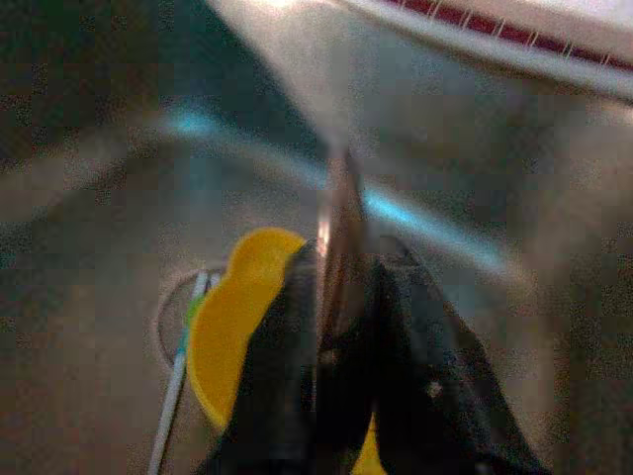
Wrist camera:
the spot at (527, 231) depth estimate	10.0 inches
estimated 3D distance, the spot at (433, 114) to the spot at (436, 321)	8.3 inches
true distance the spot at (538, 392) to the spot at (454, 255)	3.9 inches
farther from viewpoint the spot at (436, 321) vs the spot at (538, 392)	the spot at (538, 392)
